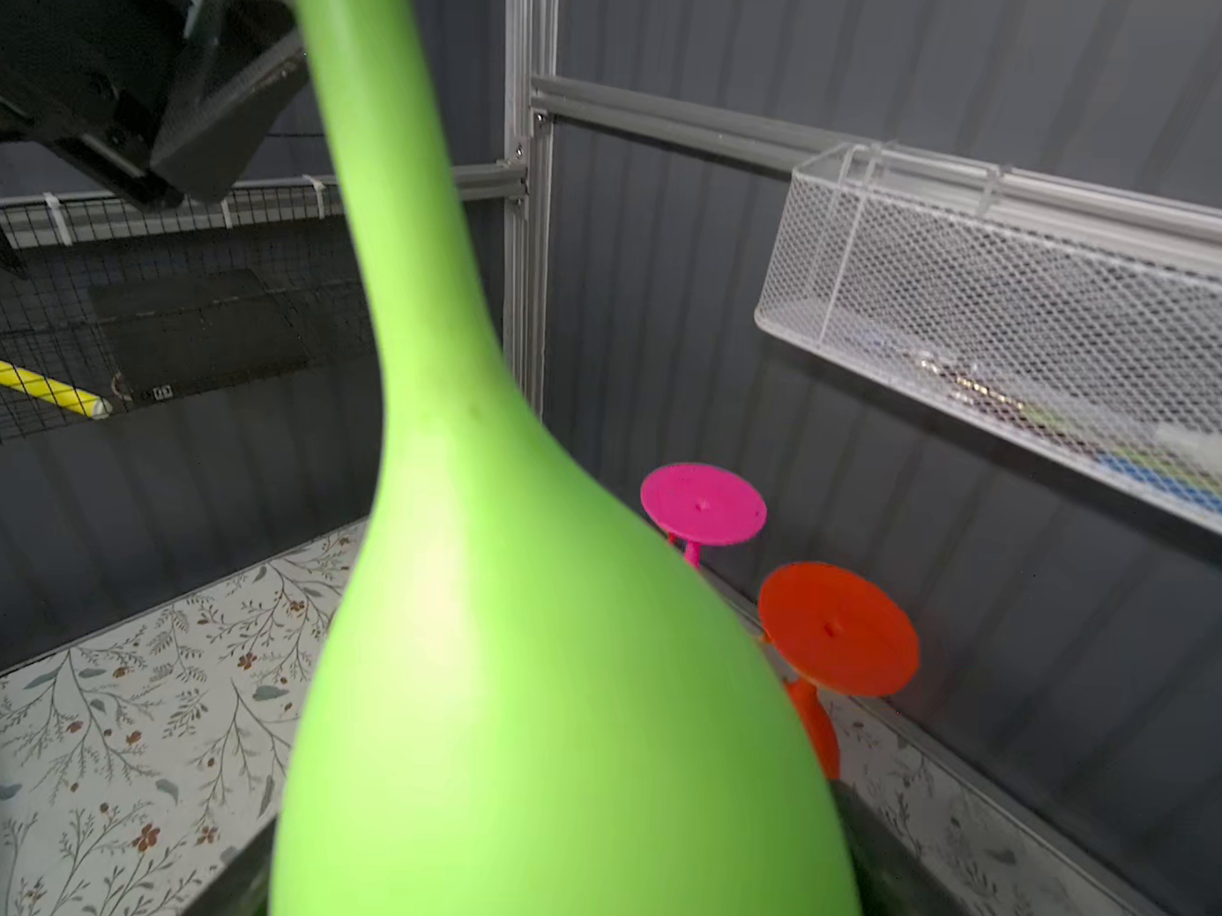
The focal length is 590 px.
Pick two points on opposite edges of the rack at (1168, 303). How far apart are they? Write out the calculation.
Actual span: about 16.6 cm
Opposite edges: (1092, 477), (1209, 210)
Span in the image = sqrt((1209 - 1092)^2 + (477 - 210)^2) = 292 px
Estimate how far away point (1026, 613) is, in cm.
51.2
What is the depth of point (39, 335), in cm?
48.5
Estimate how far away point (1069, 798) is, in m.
0.536
